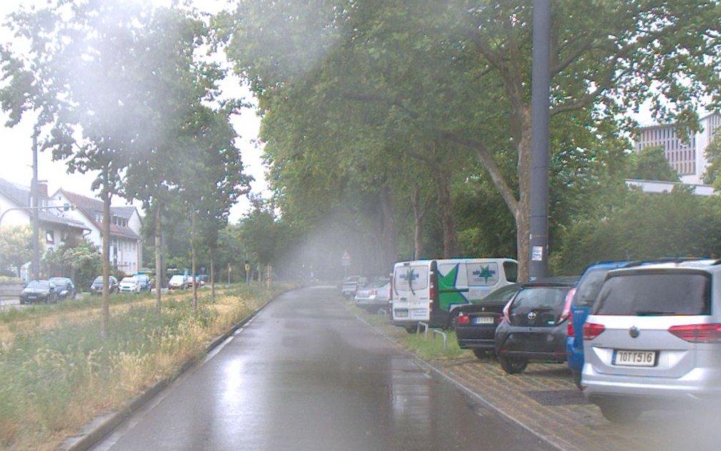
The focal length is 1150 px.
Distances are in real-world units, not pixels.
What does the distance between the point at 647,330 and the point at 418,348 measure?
13.8m

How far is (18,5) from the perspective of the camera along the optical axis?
17088 mm

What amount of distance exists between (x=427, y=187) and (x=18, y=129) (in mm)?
33705

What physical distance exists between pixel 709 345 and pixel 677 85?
23.0 m

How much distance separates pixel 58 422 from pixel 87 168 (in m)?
7.24

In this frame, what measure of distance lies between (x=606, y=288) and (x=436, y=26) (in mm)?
17548

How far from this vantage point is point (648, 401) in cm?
1117

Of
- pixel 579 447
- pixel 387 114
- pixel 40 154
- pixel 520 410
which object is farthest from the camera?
pixel 387 114

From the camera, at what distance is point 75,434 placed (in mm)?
10088

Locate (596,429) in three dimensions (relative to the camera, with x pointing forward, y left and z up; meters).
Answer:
(11.56, -2.36, -1.95)

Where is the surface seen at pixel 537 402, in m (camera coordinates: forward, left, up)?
(14.04, -2.15, -2.05)

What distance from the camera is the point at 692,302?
36.5 feet

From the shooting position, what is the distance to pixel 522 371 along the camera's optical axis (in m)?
18.2

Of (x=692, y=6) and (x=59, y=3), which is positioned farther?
(x=692, y=6)

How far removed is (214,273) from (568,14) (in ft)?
46.9

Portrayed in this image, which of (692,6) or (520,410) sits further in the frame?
(692,6)

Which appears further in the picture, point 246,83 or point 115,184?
point 246,83

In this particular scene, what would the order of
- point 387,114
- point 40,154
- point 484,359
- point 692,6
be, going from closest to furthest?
1. point 40,154
2. point 484,359
3. point 692,6
4. point 387,114

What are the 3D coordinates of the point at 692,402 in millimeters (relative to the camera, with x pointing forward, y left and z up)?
(10902, -3110, -1590)

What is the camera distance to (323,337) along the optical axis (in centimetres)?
2975

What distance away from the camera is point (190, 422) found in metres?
12.0

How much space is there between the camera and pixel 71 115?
54.9 feet

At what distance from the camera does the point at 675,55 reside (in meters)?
27.7
